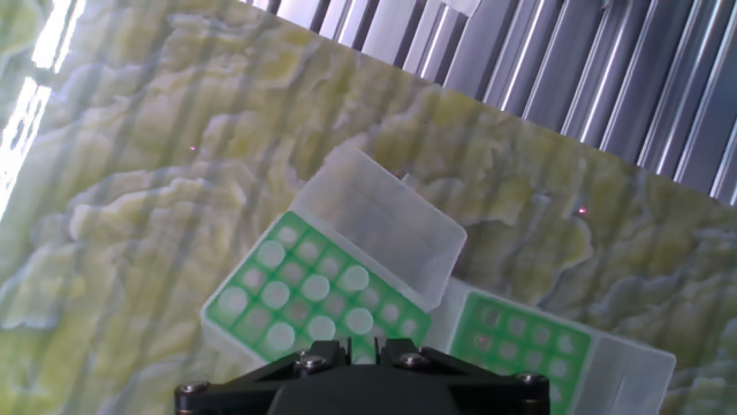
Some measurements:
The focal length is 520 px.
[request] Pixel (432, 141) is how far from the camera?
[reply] 46.7 centimetres
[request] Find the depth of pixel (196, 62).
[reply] 44.9 centimetres
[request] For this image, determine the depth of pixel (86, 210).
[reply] 44.3 centimetres
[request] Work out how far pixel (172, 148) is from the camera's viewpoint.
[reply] 44.8 centimetres
